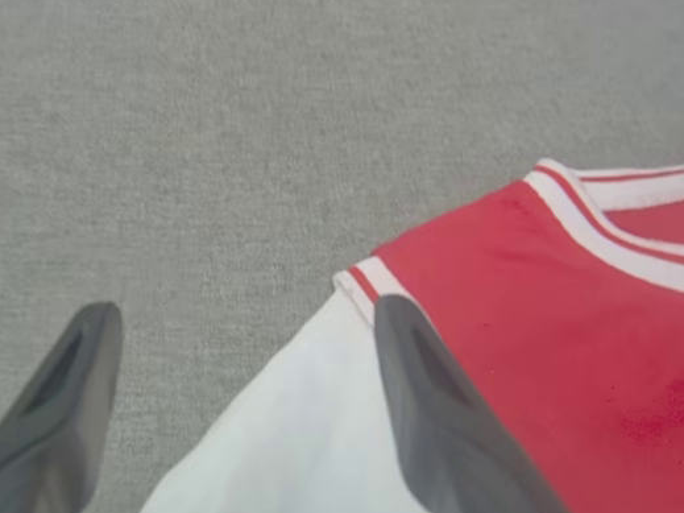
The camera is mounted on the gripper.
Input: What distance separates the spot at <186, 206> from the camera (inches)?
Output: 8.9 in
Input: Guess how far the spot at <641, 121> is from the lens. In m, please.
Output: 0.294 m
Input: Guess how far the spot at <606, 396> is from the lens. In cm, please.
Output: 20.1 cm
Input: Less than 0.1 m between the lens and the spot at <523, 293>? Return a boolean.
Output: False
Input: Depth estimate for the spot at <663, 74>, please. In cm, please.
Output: 32.0 cm
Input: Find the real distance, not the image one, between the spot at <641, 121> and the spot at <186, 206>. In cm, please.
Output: 20.2 cm
